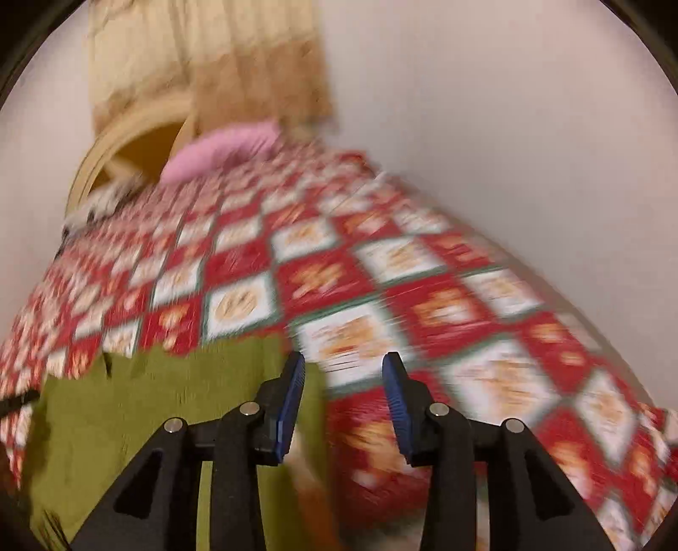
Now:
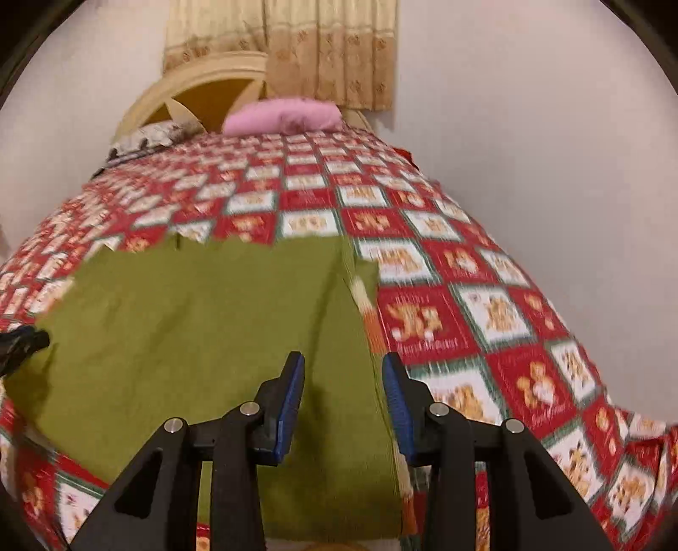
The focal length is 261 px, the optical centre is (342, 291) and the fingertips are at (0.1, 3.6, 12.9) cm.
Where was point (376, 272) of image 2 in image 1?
[321, 377]
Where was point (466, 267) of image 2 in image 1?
[449, 316]
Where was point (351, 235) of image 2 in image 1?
[287, 311]
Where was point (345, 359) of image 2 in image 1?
out of view
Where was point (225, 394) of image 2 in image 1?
out of view
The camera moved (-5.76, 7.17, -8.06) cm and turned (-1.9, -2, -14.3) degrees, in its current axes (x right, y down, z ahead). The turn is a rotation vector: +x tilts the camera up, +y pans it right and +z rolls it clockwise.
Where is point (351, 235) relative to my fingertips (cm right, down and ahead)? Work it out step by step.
Same point in image 1: (287, 311)
Lens distortion: small
With the camera's turn undone = (287, 311) rotated by (1.9, 2, 14.3) degrees = (294, 289)
Disparity in x = 294 - 351 = -57 px
Pixels from centre = 294 - 342 = -48 px
Depth = (focal length · move right - pixels from centre · move ahead) / disparity = (261 · (-5.76) - (-48) · (-8.06)) / (-57) = (-1503.36 - 386.88) / (-57) = -1890.24 / (-57) = 33.2 cm
Right of the camera ≈ 1.2 cm
Down from the camera ≈ -7.3 cm
From the fingertips = (right, down, depth) - fingertips = (1.2, -7.3, 33.2) - (0.1, 3.6, 12.9) = (1.1, -10.9, 20.3) cm
Would closing now pinch that exact spot? no
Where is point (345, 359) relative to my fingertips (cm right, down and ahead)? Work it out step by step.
Same point in image 1: out of view, so can't triangulate
Estimated depth ≈ 17.6 cm
Right of the camera ≈ 0.3 cm
Down from the camera ≈ 4.7 cm
From the fingertips = (right, down, depth) - fingertips = (0.3, 4.7, 17.6) - (0.1, 3.6, 12.9) = (0.2, 1.1, 4.7) cm
Would closing now pinch that exact spot? no
